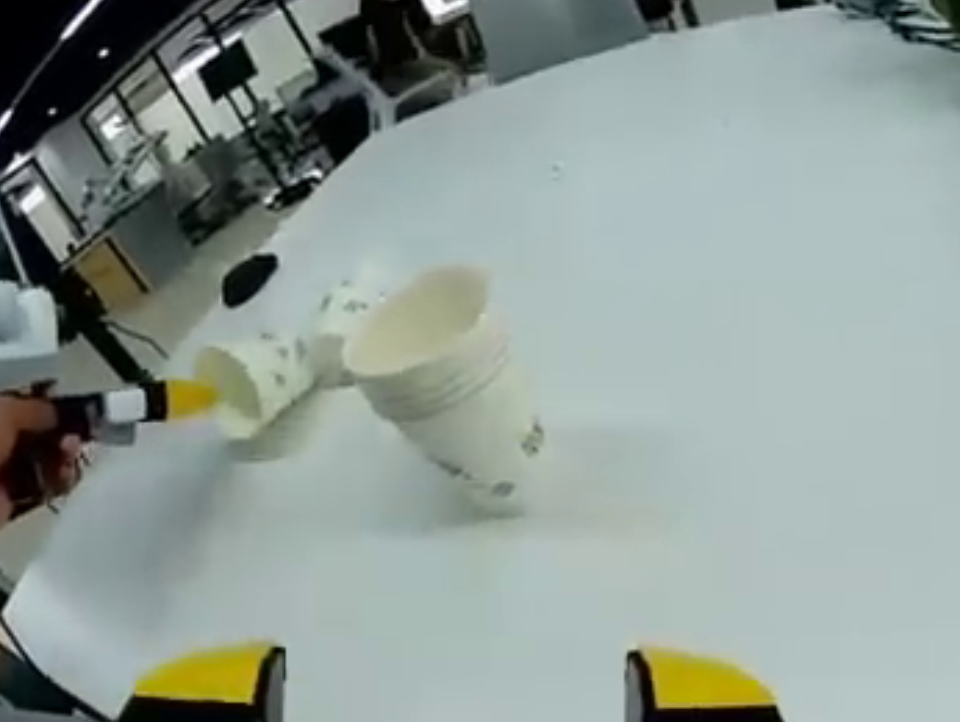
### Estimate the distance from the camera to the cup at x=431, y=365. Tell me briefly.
22 centimeters.

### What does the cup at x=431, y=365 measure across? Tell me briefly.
Around 6 centimeters across.

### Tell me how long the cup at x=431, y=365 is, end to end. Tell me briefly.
It comes to about 11 centimeters.

